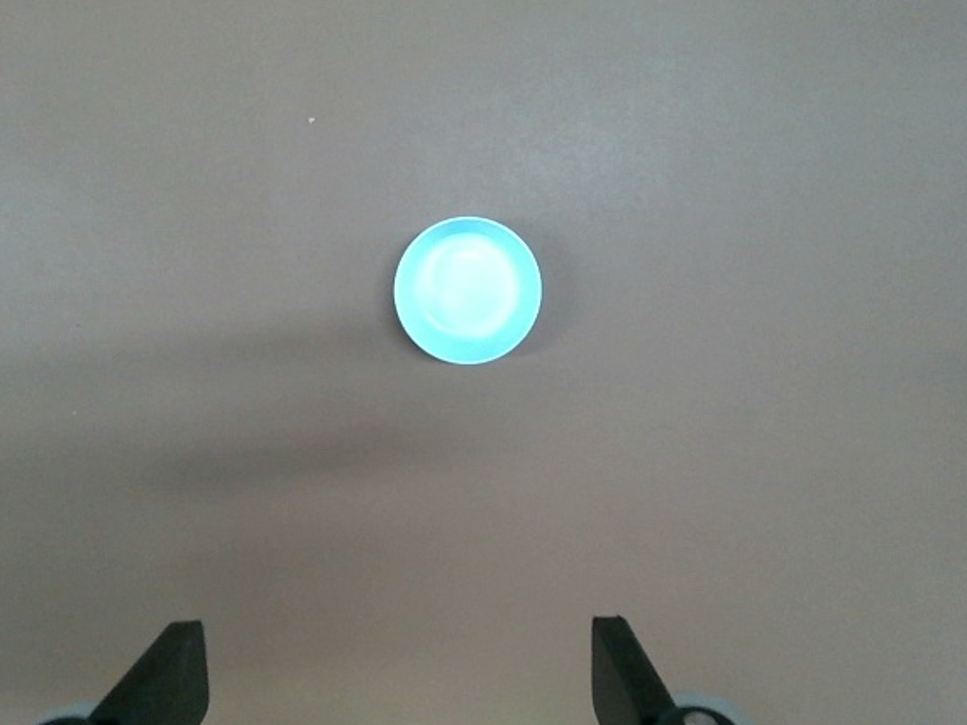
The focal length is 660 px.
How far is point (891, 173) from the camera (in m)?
0.542
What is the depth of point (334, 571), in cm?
63.3
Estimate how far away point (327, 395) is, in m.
0.596
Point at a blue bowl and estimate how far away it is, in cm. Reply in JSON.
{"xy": [466, 282], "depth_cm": 56.1}
